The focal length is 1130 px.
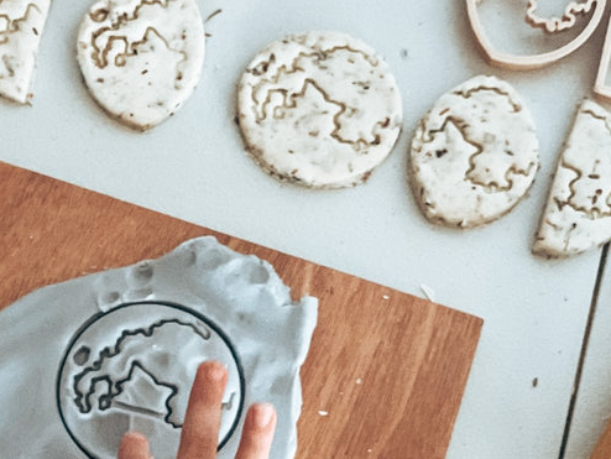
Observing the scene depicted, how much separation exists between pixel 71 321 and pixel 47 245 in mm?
55

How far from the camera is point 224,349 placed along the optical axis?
65cm

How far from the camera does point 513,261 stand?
2.39 ft

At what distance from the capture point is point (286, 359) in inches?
26.1

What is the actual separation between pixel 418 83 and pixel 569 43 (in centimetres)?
10

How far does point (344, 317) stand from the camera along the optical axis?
2.27 ft

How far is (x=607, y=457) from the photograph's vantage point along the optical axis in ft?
2.19

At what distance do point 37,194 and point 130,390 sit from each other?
0.47 feet

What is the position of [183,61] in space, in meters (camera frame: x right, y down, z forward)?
(-0.08, -0.11, 0.73)

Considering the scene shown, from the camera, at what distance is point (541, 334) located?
2.37 feet

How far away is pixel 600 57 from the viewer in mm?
764

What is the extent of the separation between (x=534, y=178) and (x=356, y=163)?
115 mm

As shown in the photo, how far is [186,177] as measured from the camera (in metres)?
0.72

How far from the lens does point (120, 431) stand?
623mm

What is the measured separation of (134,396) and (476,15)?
13.3 inches

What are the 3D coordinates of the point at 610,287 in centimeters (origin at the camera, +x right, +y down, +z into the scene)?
(19, 4, 73)

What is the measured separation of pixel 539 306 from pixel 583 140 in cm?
11

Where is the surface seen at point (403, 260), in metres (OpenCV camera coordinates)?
(0.06, 0.02, 0.72)
